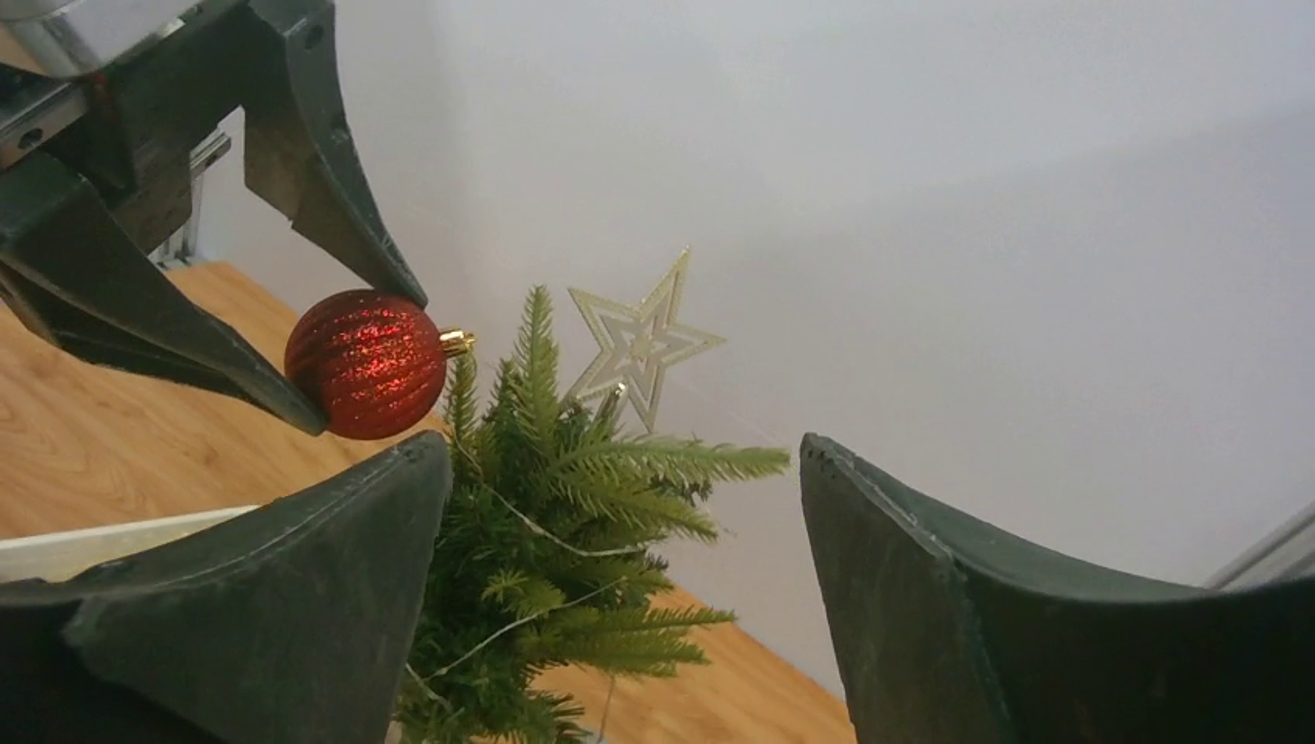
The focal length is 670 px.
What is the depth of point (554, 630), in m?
0.304
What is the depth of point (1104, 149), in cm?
51.0
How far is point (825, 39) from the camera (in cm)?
55.8
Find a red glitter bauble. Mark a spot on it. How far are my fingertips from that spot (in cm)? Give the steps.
Where the fingertips would meet: at (624, 449), depth ≈ 14.9 cm
Red glitter bauble: at (363, 357), depth ≈ 23.1 cm
Ahead = object depth - fingertip depth = 23.1 - 14.9 = 8.2 cm
Right of the fingertips ≈ -9.4 cm
Down from the fingertips ≈ -2.2 cm
Distance = √(ahead² + right² + down²) = √(8.2² + (-9.4)² + (-2.2)²) = 12.7 cm
